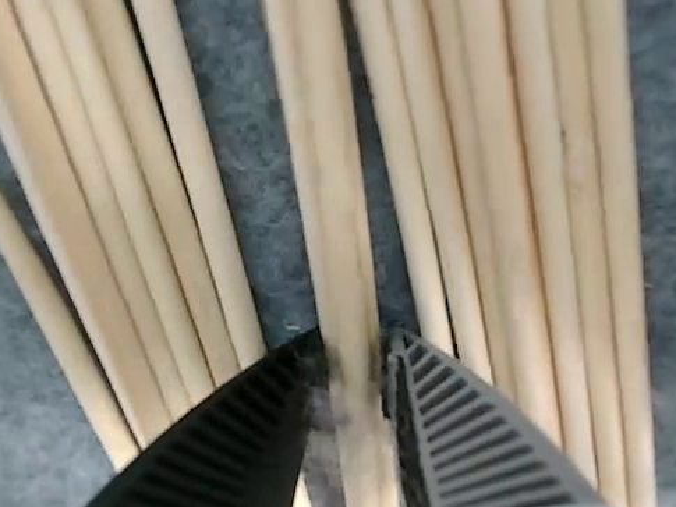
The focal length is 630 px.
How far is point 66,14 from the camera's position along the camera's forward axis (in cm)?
9.3

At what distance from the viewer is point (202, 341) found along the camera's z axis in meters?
0.118

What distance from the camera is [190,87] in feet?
0.322

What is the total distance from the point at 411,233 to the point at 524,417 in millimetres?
34

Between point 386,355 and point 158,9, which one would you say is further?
point 386,355

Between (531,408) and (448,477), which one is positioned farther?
(531,408)

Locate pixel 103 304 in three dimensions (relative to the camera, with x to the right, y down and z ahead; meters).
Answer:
(-0.042, 0.009, 0.115)

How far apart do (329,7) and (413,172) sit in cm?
2.7

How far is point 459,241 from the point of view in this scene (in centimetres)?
10.4

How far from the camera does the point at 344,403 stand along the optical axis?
11.6 cm

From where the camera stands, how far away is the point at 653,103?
0.093 metres

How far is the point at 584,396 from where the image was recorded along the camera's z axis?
11.6cm

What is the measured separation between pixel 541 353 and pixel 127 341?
7.6 cm

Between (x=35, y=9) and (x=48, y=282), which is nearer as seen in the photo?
(x=35, y=9)

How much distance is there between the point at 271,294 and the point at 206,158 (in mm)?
28

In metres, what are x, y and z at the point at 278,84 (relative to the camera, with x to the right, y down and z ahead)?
(-0.009, -0.026, 0.098)

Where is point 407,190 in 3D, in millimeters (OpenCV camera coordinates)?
(11, -10, 100)

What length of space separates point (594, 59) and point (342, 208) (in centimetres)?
4.4

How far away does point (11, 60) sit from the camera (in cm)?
9.7

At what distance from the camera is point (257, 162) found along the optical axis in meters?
0.104

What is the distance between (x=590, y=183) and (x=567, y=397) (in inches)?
1.65
